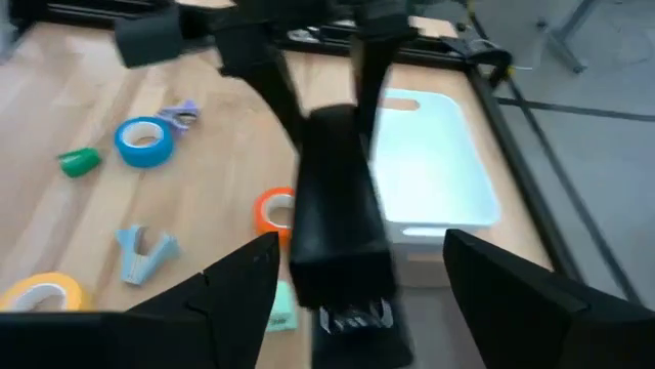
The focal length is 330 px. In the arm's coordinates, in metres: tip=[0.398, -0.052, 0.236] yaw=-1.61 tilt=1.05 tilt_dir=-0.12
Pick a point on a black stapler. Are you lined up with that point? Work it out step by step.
Black stapler: pixel (333, 205)
Where the gripper would land if it went straight down: (360, 242)
Error right in the image: about -0.010 m
Error up in the image: about 0.010 m
Image right, in the arm's axes = (cos(yaw), sin(yaw)) = (cos(-1.61), sin(-1.61)) = (-0.039, -0.999)
Image up, in the arm's axes = (-sin(yaw), cos(yaw)) = (0.999, -0.039)
Move = error right * image right + error up * image up = -0.010 * (-0.039, -0.999) + 0.010 * (0.999, -0.039) = (0.010, 0.010) m
New position = tip + move = (0.398, -0.052) + (0.010, 0.010) = (0.408, -0.042) m
Distance to move = sqrt(0.010^2 + 0.010^2) = 0.014 m
Lined up (within 0.02 m)? 0.014 < 0.02, so yes
